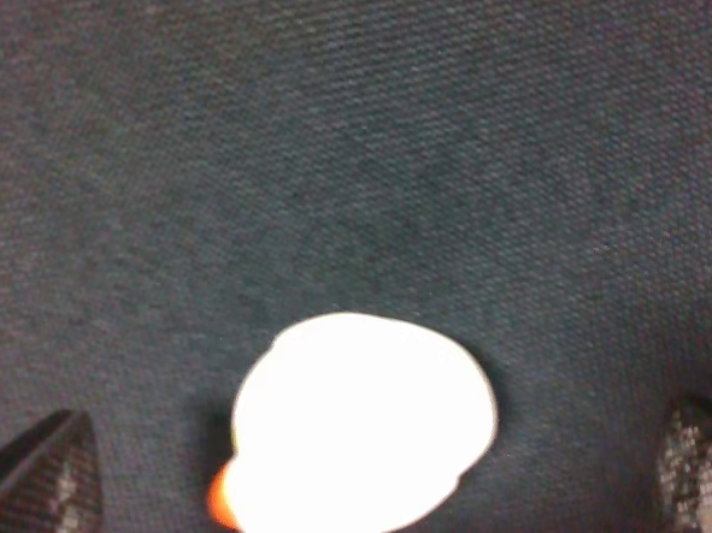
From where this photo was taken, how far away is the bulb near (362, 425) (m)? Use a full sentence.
The picture puts the bulb near (362, 425) at a depth of 0.135 meters.

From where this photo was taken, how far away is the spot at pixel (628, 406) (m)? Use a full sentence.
Along the camera's viewing axis, the spot at pixel (628, 406) is 0.162 meters out.

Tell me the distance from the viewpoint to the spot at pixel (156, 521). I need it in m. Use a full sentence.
The spot at pixel (156, 521) sits 0.164 meters from the camera.

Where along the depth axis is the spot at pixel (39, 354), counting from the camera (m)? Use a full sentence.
The distance between the camera and the spot at pixel (39, 354) comes out to 0.155 meters.

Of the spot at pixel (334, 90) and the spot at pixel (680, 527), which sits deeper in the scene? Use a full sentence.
Between the spot at pixel (334, 90) and the spot at pixel (680, 527), the more distant from the lens is the spot at pixel (334, 90).

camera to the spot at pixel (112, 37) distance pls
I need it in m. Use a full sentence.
In camera coordinates, the spot at pixel (112, 37) has a depth of 0.144 meters.

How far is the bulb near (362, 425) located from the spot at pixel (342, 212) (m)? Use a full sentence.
The straight-line distance between the bulb near (362, 425) and the spot at pixel (342, 212) is 0.044 meters.

